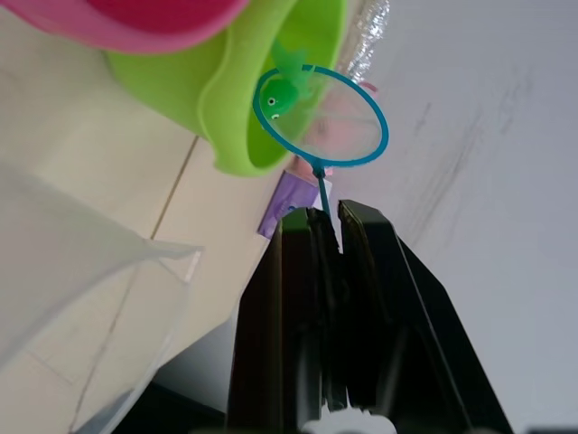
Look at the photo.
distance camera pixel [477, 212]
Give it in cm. 60 cm
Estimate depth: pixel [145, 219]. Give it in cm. 28 cm
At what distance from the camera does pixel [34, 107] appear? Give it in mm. 162 mm
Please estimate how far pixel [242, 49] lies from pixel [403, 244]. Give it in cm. 10 cm
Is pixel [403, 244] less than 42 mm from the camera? no
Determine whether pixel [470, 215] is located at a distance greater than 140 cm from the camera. no
